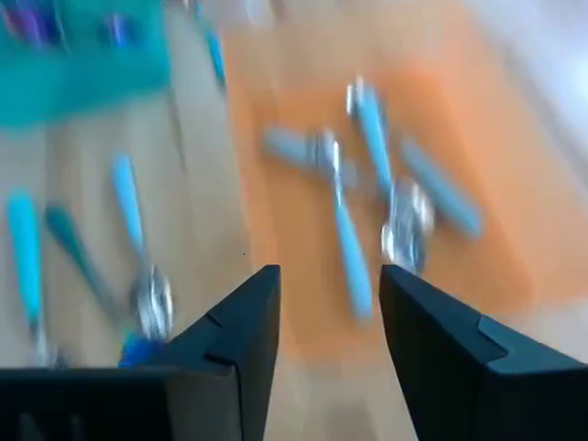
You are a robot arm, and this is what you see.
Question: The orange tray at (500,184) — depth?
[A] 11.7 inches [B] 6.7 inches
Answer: [A]

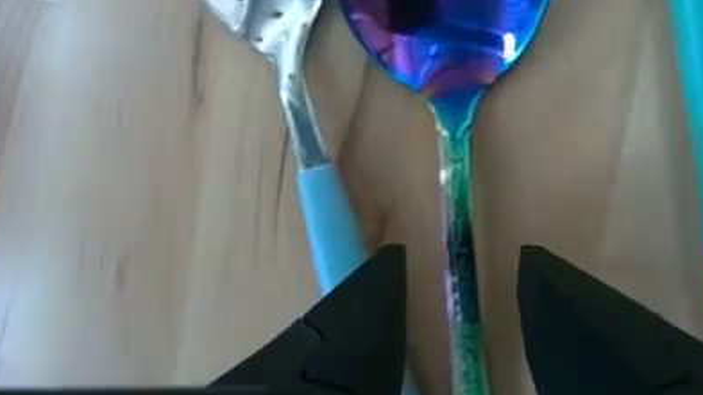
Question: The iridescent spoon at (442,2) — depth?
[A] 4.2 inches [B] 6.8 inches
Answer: [A]

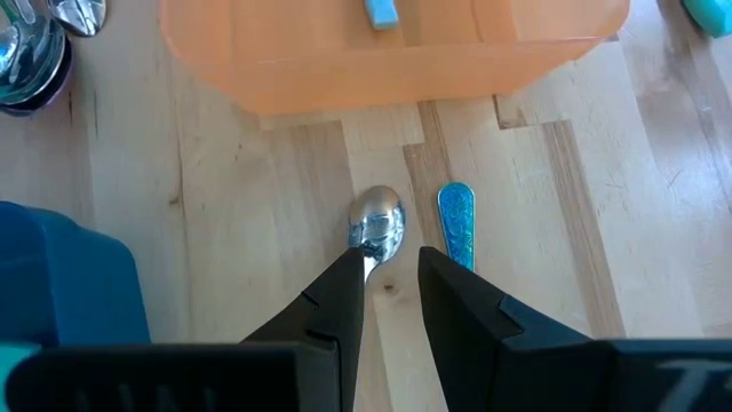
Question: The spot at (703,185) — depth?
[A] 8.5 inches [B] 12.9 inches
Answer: [A]

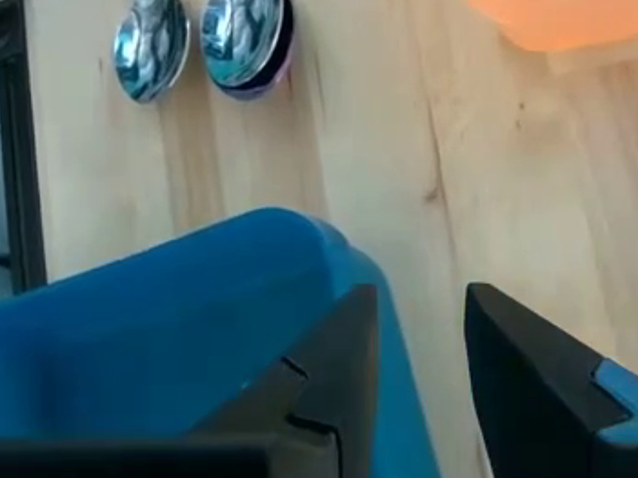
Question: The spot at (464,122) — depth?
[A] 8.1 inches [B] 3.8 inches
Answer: [A]

